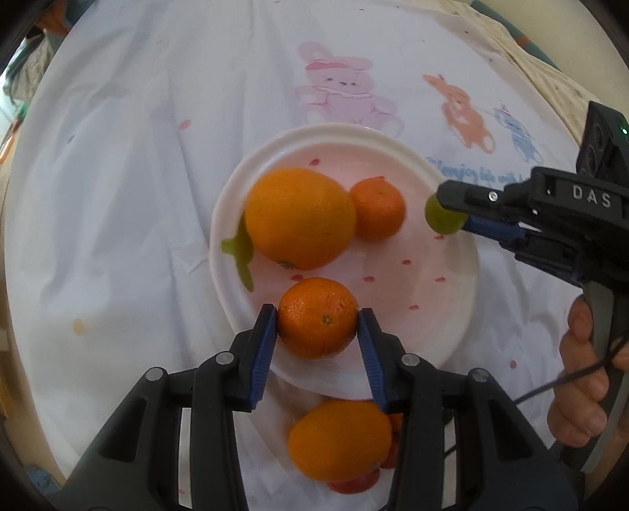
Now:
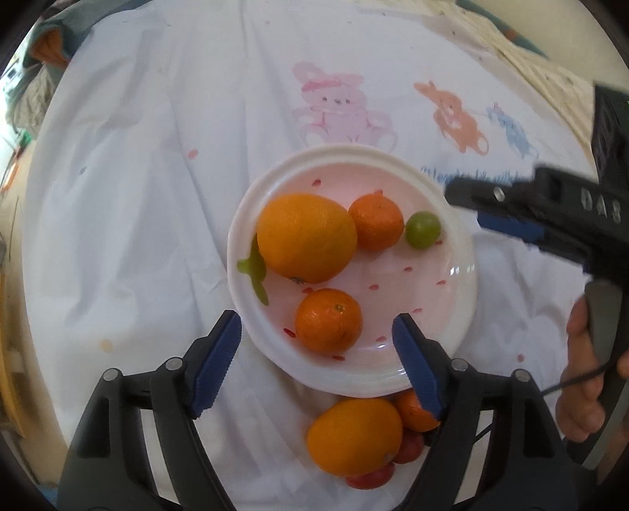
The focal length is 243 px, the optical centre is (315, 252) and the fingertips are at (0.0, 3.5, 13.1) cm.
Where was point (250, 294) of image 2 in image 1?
[234, 277]
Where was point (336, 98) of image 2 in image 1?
[342, 80]
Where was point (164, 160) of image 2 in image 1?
[153, 131]
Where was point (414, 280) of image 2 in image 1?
[412, 275]
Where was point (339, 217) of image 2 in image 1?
[336, 197]
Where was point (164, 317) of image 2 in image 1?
[139, 299]
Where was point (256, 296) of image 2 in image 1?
[239, 281]
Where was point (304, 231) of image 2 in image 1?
[300, 208]
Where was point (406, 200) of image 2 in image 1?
[409, 188]
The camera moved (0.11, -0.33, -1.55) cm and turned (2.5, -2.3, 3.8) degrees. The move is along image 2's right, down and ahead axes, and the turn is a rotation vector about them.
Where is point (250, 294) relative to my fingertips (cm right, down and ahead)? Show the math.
Match in image 1: (234, 277)
Lens distortion: small
Corrected for the turn = (234, 277) rotated by (-2.5, 2.3, -3.8) degrees = (246, 292)
Disparity in x = 246 - 250 = -4 px, too small to triangulate
Estimated depth ≈ 14.9 cm
Right of the camera ≈ -4.2 cm
Down from the camera ≈ 2.7 cm
From the fingertips = (right, down, depth) - fingertips = (-4.2, 2.7, 14.9) - (0.0, 3.5, 13.1) = (-4.2, -0.8, 1.8) cm
If I closed now, would that point be between the fingertips? no
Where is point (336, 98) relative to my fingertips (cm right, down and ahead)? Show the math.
Match in image 1: (342, 80)
Lens distortion: too large to triangulate
Estimated depth ≈ 23.9 cm
Right of the camera ≈ 2.4 cm
Down from the camera ≈ -17.8 cm
From the fingertips = (right, down, depth) - fingertips = (2.4, -17.8, 23.9) - (0.0, 3.5, 13.1) = (2.4, -21.3, 10.8) cm
If I closed now, would that point be between the fingertips? no
